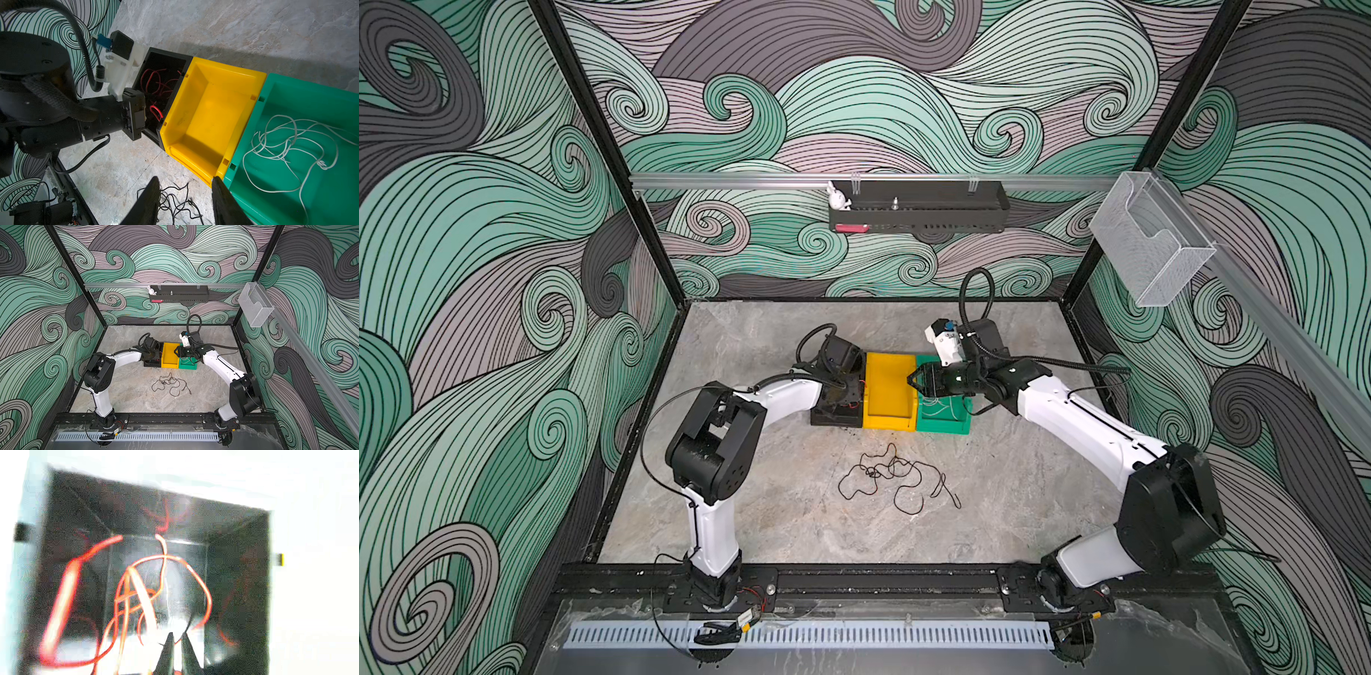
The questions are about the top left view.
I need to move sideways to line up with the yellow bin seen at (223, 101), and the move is 3 inches to the right.
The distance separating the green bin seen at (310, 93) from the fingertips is 7 inches.
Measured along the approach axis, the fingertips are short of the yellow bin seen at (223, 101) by 7 inches.
